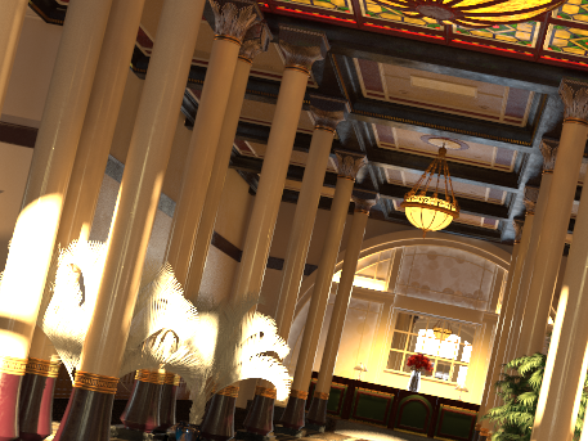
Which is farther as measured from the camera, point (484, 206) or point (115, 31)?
point (484, 206)

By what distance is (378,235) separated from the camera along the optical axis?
31.4m

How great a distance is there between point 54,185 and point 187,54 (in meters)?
1.61

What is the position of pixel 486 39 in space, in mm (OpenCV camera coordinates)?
(2604, -2445, 15243)

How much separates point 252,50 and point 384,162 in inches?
317

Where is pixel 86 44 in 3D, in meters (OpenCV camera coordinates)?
(-1.80, -1.52, 10.21)

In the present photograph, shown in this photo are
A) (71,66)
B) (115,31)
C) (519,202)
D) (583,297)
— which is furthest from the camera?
(519,202)

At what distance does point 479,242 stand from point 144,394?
18072 mm

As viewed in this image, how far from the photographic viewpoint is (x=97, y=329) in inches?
384

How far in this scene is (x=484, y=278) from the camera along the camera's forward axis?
3099cm

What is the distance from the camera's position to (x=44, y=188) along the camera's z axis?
32.9ft

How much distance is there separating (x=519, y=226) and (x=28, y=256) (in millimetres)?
18130

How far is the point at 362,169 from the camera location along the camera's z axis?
2466 centimetres

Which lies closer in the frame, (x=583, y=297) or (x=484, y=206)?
(x=583, y=297)

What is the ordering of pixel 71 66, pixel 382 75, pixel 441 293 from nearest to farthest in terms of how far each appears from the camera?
pixel 71 66 → pixel 382 75 → pixel 441 293

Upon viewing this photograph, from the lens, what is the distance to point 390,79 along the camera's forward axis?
60.1 feet

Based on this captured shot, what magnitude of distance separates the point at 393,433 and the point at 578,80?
1389 centimetres

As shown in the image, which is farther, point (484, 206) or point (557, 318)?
point (484, 206)

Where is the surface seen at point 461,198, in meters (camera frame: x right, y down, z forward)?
(4.06, -0.52, 26.89)

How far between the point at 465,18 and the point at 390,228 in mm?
18915

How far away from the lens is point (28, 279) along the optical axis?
9922 millimetres

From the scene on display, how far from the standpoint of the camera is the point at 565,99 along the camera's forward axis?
15.2 meters

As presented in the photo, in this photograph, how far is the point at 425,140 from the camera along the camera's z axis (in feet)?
72.1
